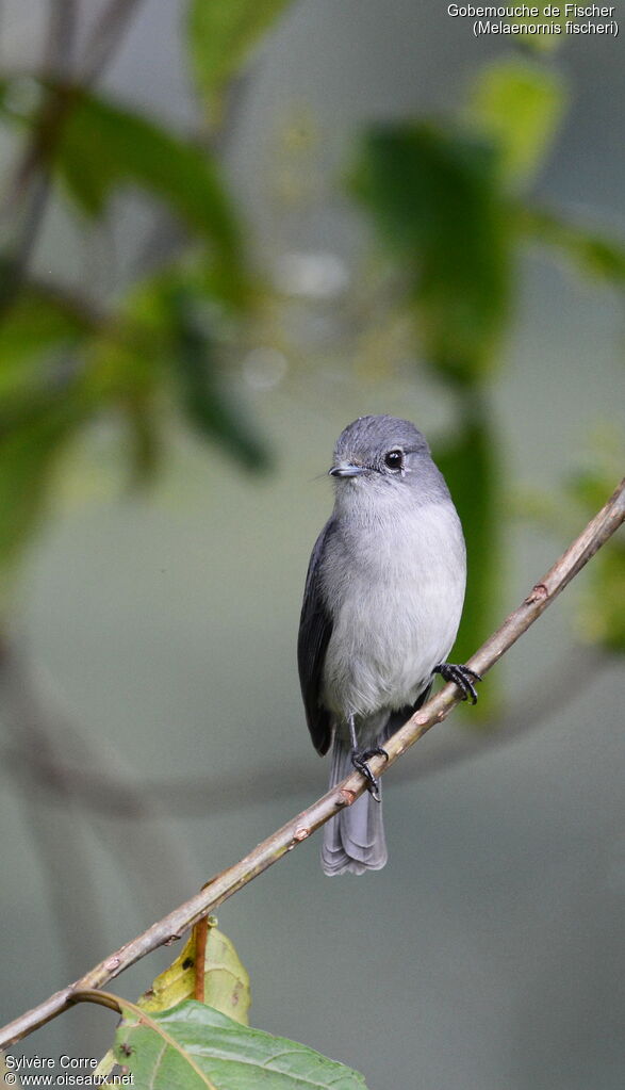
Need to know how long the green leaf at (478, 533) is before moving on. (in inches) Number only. 4.4
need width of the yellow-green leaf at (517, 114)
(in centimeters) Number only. 4.0
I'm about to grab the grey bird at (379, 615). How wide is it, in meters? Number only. 0.054
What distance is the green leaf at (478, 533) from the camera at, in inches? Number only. 25.8
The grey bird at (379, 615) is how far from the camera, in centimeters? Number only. 63.3
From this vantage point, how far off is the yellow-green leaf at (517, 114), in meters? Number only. 0.772
